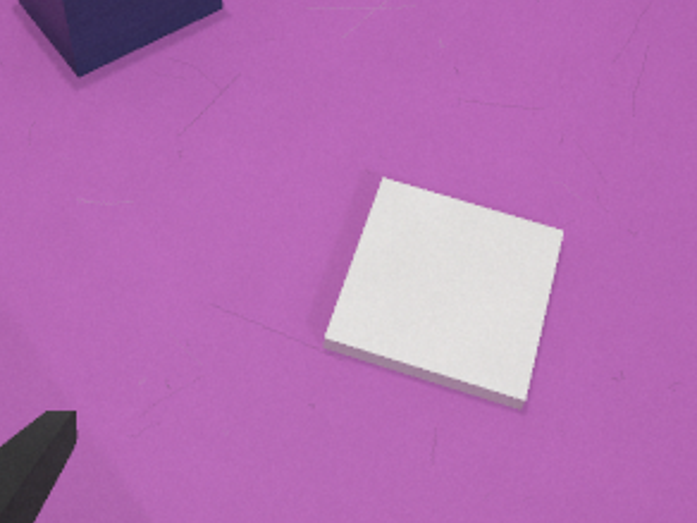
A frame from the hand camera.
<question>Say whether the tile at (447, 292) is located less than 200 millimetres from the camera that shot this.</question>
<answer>No.</answer>
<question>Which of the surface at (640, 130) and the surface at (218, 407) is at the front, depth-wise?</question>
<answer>That would be the surface at (218, 407).</answer>
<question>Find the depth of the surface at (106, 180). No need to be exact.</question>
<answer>Close to 407 millimetres.</answer>
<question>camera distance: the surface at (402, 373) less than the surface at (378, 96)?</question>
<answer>Yes.</answer>
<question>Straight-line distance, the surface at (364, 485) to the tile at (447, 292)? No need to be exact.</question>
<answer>Approximately 73 millimetres.</answer>
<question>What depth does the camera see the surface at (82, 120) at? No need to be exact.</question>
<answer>Estimated at 421 millimetres.</answer>
